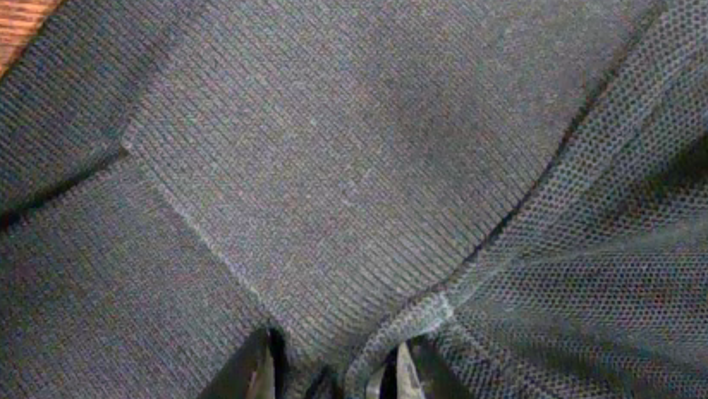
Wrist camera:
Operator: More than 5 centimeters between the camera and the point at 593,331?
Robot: Yes
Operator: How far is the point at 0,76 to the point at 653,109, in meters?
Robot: Somewhere around 0.116 meters.
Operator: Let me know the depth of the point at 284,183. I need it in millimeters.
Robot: 103 millimeters from the camera.
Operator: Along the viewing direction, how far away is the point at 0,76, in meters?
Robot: Its depth is about 0.093 meters.
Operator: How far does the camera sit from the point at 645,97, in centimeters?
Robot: Somewhere near 10.1 centimeters.
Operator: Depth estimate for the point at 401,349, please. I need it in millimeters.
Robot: 90 millimeters, roughly.
